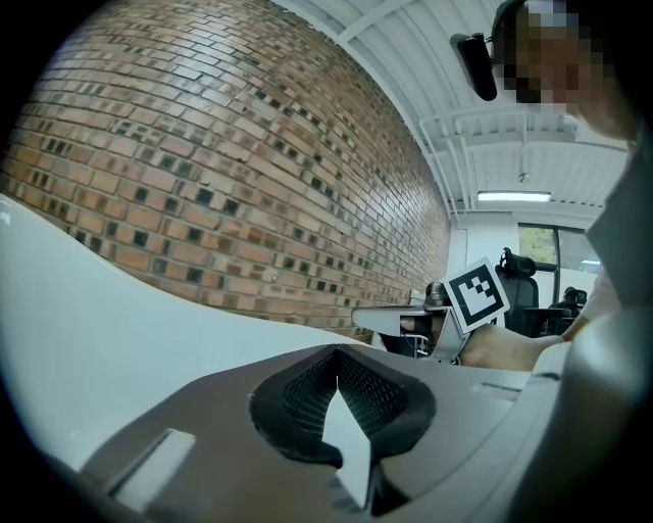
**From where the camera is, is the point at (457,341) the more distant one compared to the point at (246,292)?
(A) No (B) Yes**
A

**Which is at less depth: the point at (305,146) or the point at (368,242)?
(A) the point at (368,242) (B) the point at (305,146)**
B

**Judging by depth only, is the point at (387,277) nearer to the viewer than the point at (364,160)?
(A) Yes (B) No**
B

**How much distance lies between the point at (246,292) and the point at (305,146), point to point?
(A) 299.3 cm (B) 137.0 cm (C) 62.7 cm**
C

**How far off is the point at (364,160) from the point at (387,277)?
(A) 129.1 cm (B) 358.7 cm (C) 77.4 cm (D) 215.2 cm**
C

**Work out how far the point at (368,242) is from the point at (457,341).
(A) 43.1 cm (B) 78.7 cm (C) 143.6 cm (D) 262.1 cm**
B

